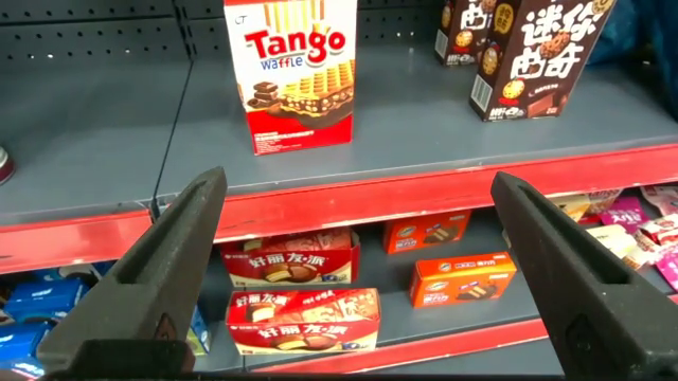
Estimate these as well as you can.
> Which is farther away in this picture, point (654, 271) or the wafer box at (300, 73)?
Farther: point (654, 271)
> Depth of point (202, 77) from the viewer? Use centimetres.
Close to 44.2 cm.
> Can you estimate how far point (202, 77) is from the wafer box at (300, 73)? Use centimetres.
Approximately 22.1 cm.
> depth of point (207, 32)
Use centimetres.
Looks like 45.7 cm.
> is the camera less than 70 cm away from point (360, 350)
Yes
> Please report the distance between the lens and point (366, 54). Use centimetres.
48.4 cm.
